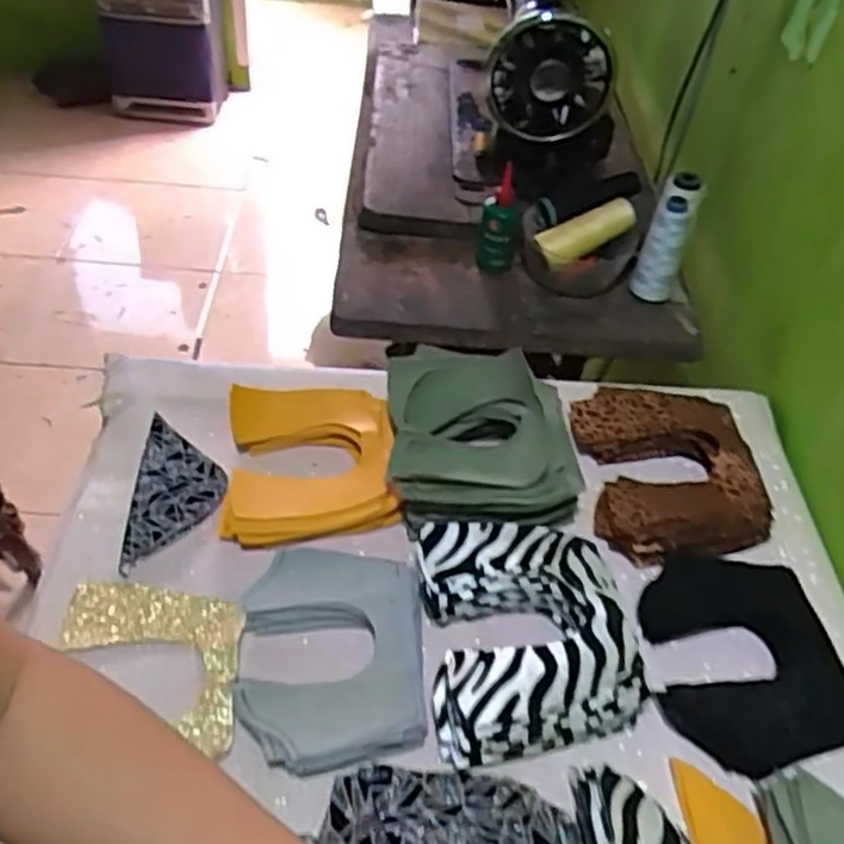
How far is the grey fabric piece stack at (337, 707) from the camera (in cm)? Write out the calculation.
Edges: (315, 548), (315, 774)
True span ≈ 15.4 cm
Span in the image = 774 − 548 = 226 px
Focal length ≈ 840 px
Distance = focal length × true span / span in the image = 840 × 15.4 / 226 = 57.2 cm
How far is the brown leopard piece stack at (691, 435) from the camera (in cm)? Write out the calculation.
Edges: (593, 514), (772, 515)
True span ≈ 15.2 cm
Span in the image = √((772 − 593)² + (515 − 514)²) = 179 px
Distance = focal length × true span / span in the image = 840 × 15.2 / 179 = 71.3 cm
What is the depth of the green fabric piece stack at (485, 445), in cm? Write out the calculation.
Edges: (387, 476), (582, 476)
True span ≈ 16.1 cm
Span in the image = 582 − 387 = 195 px
Distance = focal length × true span / span in the image = 840 × 16.1 / 195 = 69.4 cm
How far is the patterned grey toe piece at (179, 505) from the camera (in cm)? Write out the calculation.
Edges: (166, 421), (123, 577)
True span ≈ 13.0 cm
Span in the image = √((166 − 123)² + (577 − 421)²) = 162 px
Distance = focal length × true span / span in the image = 840 × 13.0 / 162 = 67.4 cm
